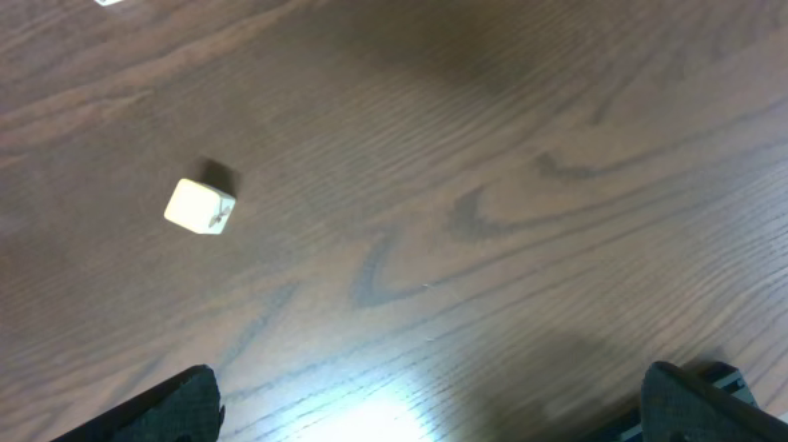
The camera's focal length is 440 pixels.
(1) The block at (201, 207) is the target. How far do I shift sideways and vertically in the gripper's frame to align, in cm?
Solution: You'd move 15.4 centimeters left and 3.2 centimeters down.
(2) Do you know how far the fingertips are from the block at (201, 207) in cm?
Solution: The gap is 25.9 centimeters.
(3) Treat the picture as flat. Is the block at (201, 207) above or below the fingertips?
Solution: The block at (201, 207) appears above the fingertips in the picture.
